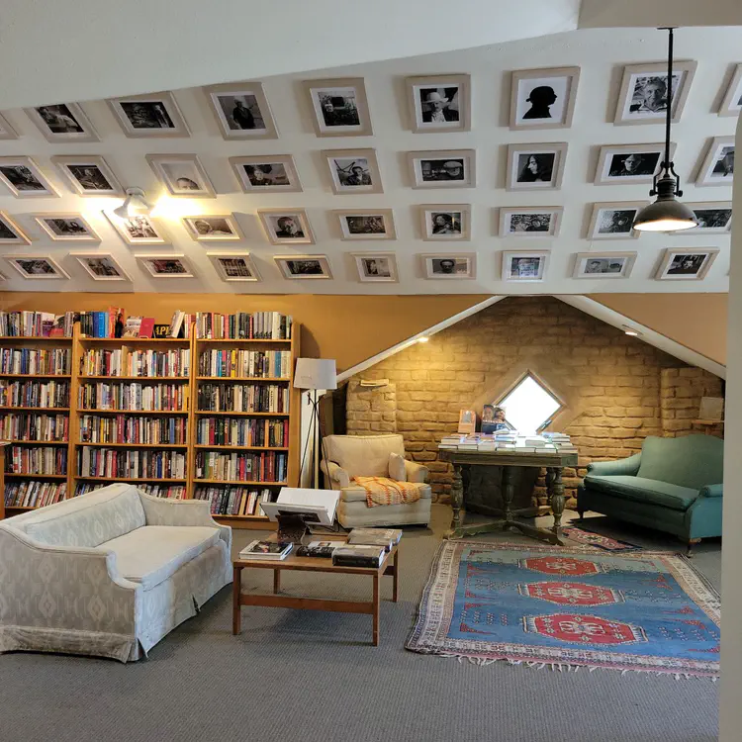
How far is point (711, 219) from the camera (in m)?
5.443
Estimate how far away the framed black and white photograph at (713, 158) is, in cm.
488.7
